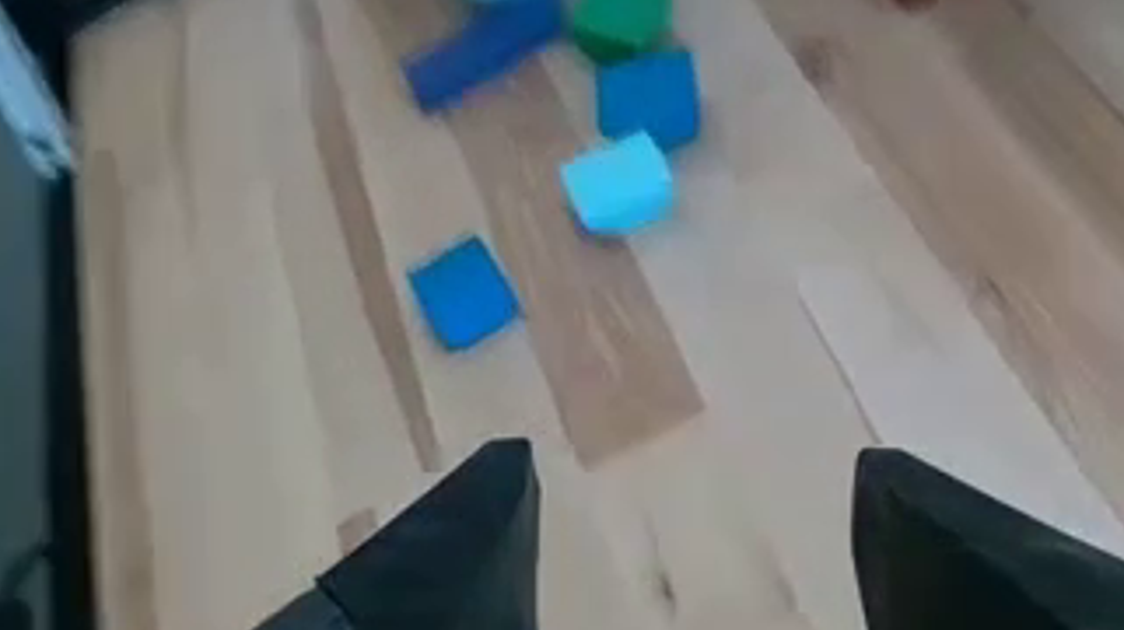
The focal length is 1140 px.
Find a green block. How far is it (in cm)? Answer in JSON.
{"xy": [625, 12], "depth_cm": 45.3}
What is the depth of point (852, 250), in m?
0.38
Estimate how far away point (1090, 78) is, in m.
0.38
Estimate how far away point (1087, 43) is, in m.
0.39
